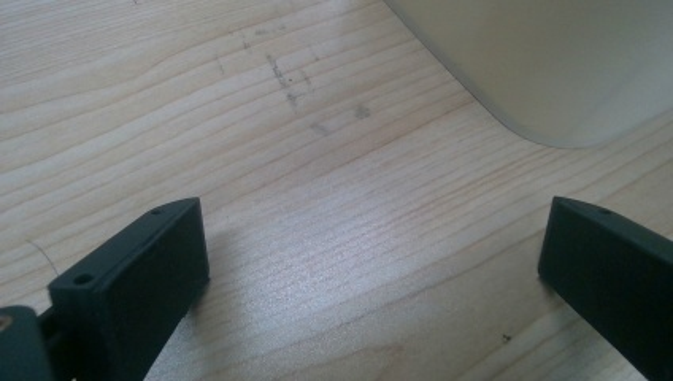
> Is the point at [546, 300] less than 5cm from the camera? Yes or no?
No.
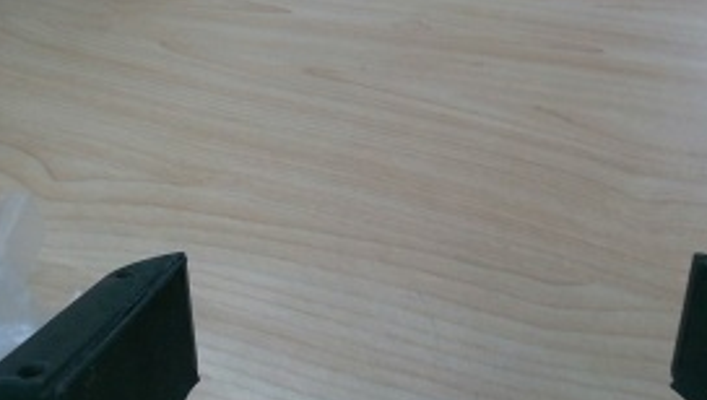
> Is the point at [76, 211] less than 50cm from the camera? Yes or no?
Yes.
